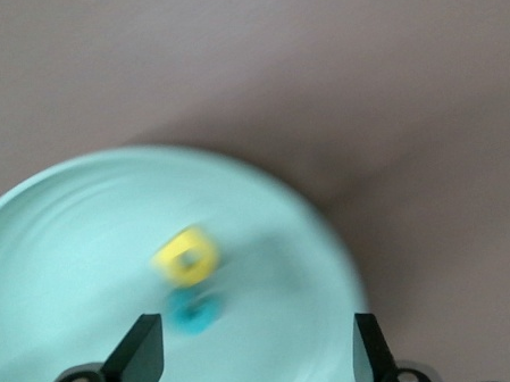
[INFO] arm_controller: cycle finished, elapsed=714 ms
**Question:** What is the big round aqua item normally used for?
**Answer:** Serving or holding food.

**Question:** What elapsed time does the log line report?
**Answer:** The log line reports an elapsed time of 714 ms.

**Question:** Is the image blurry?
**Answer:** Yes, the image is blurry.

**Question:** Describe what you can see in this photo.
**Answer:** A round, pale aqua plate holds two small objects, one yellow and one blue, and it sits on a plain brownish-grey surface. Two dark gripper fingers show at the bottom edge. The picture is blurry, so fine details are hard to make out.

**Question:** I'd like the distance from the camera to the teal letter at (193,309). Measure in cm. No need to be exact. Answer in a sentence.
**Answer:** Relative to the camera, the teal letter at (193,309) sits at a depth of 22 cm.

